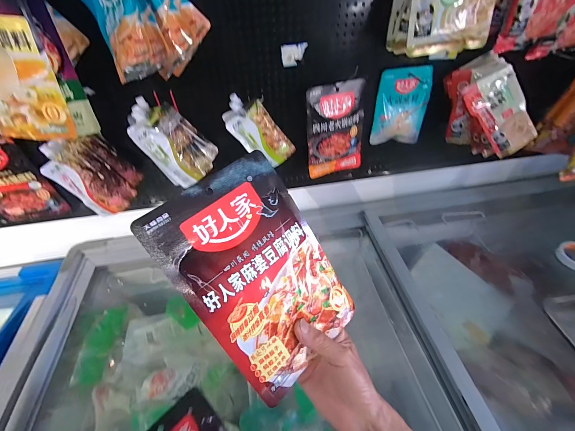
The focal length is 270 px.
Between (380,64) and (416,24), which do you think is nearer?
(416,24)

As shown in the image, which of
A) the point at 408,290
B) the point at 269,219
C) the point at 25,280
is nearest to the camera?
the point at 269,219

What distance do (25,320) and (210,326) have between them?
0.719m

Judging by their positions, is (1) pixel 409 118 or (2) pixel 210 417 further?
(1) pixel 409 118

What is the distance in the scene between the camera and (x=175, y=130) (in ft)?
1.813

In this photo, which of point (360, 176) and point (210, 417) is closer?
point (210, 417)

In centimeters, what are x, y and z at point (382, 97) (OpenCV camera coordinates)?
(22.8, -28.2, 65.4)

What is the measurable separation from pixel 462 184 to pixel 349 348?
965 millimetres

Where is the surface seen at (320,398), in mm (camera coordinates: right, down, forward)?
(39, 215, 321)

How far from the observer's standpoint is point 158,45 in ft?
1.401

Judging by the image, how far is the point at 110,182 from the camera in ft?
1.874

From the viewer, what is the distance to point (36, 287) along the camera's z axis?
74.8 centimetres

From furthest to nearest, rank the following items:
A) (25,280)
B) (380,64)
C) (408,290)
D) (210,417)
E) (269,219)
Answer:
(25,280), (408,290), (380,64), (210,417), (269,219)

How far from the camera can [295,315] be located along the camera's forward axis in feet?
1.033

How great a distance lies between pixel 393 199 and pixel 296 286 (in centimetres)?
71.2

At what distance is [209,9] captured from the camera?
0.635 m

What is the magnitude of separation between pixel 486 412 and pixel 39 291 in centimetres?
107.0

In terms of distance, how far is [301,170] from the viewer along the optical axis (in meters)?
0.773

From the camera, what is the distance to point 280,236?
315mm

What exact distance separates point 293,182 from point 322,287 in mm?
499

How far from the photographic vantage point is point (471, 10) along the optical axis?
1.557 feet

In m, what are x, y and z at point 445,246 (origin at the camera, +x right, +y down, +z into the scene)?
(0.529, 0.103, 0.911)

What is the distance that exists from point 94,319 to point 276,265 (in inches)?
24.56
